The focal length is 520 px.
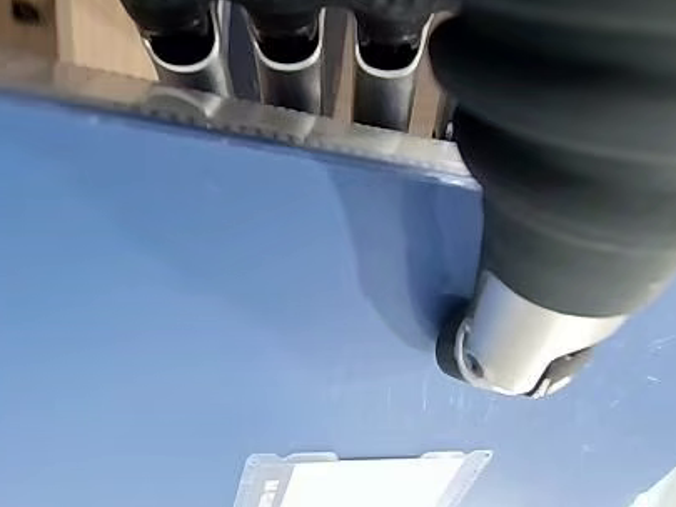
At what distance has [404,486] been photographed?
13.1cm

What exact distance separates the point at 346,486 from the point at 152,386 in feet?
0.188

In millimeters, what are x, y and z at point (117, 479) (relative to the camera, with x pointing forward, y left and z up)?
(109, 48, -49)

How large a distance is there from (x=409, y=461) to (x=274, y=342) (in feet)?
0.174

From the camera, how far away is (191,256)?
0.085m

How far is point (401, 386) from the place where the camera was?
0.363ft

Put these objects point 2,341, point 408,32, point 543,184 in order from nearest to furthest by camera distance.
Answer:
point 543,184 < point 2,341 < point 408,32

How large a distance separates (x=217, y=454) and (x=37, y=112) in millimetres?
76

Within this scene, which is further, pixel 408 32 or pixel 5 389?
pixel 408 32

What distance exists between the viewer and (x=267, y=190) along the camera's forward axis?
0.083m

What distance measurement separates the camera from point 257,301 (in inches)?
3.62

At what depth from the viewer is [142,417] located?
3.98 inches

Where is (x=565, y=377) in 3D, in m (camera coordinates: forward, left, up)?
(0.087, -0.038, -0.021)

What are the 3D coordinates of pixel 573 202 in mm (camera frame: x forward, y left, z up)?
(60, -26, 6)

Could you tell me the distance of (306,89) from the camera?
13.6cm

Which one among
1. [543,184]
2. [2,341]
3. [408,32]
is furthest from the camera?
[408,32]

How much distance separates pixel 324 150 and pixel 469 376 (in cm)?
4.8

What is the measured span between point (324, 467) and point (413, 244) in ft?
0.203

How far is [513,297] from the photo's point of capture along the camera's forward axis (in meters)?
0.076

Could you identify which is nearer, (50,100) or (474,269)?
(50,100)

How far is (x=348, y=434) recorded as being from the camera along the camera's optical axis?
0.116 m

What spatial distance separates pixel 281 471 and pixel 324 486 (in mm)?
13

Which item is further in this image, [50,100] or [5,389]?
[5,389]
